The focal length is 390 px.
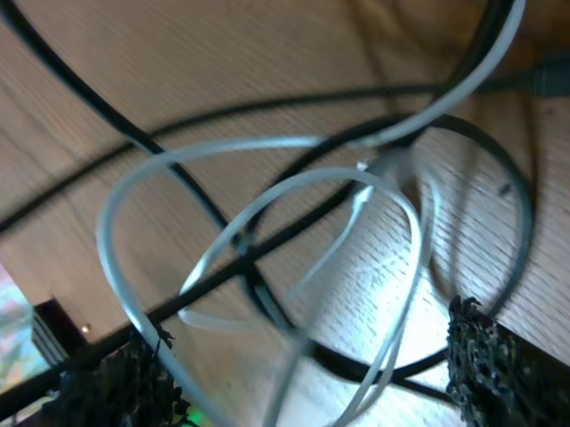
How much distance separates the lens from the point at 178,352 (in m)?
0.303

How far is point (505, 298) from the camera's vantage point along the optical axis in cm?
14.7

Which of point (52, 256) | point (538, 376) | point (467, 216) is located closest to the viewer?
point (538, 376)

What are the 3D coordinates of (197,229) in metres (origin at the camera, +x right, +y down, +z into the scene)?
(-0.056, 0.010, 0.251)

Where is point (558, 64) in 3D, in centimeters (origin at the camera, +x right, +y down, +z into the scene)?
(8.7, -4.7, 11.8)

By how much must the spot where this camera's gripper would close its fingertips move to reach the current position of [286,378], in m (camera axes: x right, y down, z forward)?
(-0.002, 0.067, 0.140)

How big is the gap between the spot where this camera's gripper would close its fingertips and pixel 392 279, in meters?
0.093

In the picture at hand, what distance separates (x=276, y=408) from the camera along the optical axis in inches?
9.77

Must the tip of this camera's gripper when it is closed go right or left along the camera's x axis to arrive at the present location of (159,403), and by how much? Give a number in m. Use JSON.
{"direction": "left", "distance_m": 0.033}

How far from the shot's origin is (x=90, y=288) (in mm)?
373

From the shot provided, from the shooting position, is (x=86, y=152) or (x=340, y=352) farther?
(x=86, y=152)

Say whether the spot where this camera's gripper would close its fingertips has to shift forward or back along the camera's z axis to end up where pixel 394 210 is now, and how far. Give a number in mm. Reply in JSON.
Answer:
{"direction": "forward", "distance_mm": 71}

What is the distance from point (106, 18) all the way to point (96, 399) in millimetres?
263

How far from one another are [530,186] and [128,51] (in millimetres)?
241

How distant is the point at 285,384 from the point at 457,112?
184 mm

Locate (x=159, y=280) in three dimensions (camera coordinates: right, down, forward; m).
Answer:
(-0.094, 0.051, 0.294)

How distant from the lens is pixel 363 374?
0.651ft

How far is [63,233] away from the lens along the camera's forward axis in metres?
0.379

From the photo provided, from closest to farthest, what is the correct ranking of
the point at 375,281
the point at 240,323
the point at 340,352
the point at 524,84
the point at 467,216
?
the point at 524,84 → the point at 467,216 → the point at 375,281 → the point at 340,352 → the point at 240,323

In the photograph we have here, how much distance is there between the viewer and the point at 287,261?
0.211 meters

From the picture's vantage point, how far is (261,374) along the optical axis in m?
0.249

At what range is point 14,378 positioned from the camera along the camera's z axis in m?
1.059

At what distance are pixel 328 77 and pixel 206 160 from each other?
3.70 inches

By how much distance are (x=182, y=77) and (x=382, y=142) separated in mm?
130

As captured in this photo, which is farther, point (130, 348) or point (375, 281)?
point (375, 281)

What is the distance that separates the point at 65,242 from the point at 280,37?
1.022 feet

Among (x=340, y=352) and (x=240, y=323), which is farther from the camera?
(x=240, y=323)
